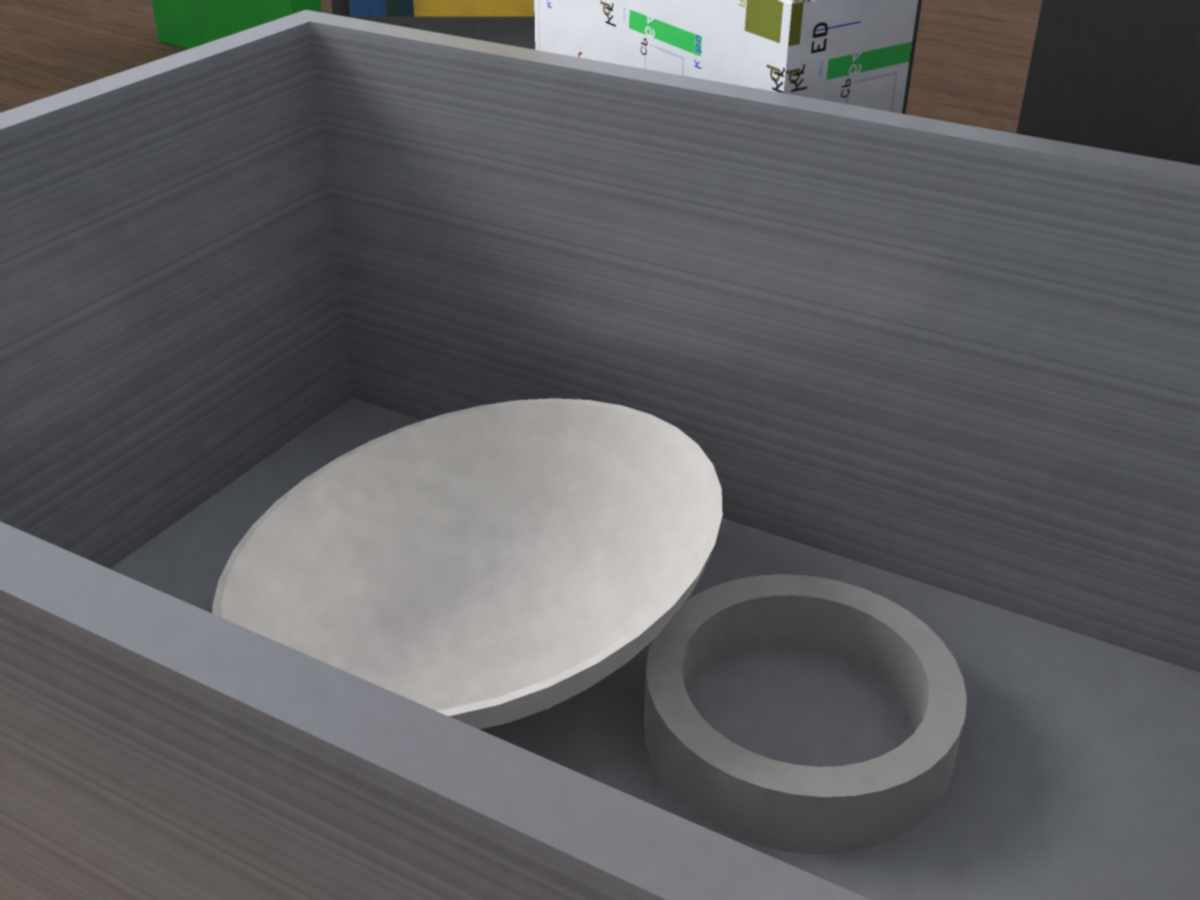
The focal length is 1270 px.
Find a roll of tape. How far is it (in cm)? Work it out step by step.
Position in the image: (786, 790)
Opposite edges: (645, 698), (961, 730)
Span in pixels = sqrt((961 - 645)^2 + (730 - 698)^2) = 318 px
Actual span ≈ 9.4 cm
Distance from the camera = focal length * actual span / span in pixels = 1270 * 9.4 / 318 = 37.5 cm
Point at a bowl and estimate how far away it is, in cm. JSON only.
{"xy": [484, 554], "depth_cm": 46.5}
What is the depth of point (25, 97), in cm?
310.0
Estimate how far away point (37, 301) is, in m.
0.409
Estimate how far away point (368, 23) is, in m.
0.483
